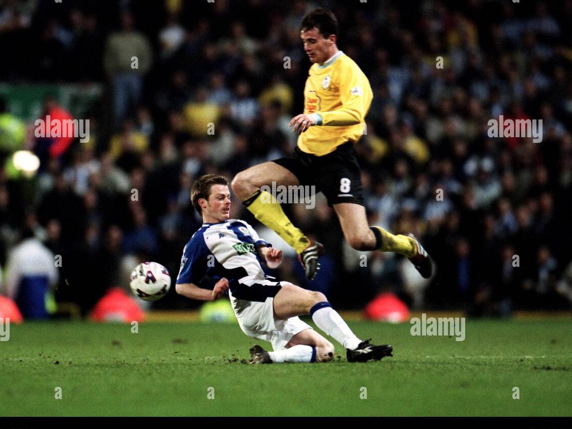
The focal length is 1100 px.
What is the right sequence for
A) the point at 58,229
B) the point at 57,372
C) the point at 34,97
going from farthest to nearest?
1. the point at 34,97
2. the point at 58,229
3. the point at 57,372

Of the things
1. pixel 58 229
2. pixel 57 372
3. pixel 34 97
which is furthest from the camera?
pixel 34 97

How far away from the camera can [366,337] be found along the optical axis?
12.0 m

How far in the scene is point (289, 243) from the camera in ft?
30.2

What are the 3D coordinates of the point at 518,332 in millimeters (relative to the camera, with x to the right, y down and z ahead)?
(2756, 1393, 12982)

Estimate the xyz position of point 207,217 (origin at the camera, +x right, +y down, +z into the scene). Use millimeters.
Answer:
(-610, 26, 8556)

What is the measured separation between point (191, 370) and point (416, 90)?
36.7 ft

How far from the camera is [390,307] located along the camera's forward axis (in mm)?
15711

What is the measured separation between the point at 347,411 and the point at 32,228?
952 cm

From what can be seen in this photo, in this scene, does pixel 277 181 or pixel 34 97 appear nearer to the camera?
pixel 277 181

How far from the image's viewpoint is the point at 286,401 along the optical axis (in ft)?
22.0

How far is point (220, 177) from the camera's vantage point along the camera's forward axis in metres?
8.54

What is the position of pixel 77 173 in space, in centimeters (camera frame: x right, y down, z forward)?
(-317, -63, 1666)

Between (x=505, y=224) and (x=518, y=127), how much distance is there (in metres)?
2.27

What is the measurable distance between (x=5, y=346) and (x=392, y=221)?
731cm

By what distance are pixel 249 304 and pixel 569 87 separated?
12015 mm

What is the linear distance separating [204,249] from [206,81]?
10.5 meters

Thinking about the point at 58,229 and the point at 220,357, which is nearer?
the point at 220,357

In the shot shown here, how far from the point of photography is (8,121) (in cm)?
1712

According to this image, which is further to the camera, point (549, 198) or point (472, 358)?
point (549, 198)

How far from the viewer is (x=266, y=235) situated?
16.0 meters

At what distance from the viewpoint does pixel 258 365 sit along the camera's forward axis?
850cm

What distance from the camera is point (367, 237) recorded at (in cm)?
897
